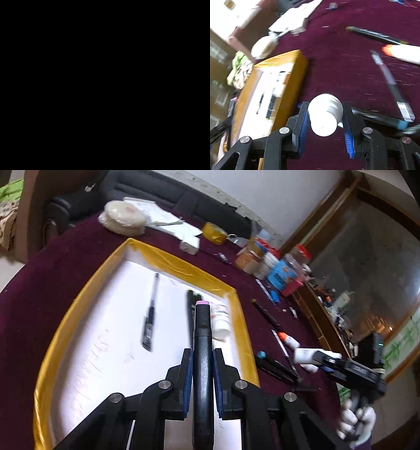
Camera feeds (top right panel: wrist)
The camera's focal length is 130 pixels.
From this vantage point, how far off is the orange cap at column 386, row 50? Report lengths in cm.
Somewhere near 19.4 centimetres.
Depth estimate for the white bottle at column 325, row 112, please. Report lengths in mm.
92 millimetres, roughly.
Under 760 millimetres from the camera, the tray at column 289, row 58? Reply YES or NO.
YES
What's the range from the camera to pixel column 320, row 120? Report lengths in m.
0.094 metres or so.
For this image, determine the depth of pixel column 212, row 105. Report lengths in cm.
Estimated at 223.3 centimetres.
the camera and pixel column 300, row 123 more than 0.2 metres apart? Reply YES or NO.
NO
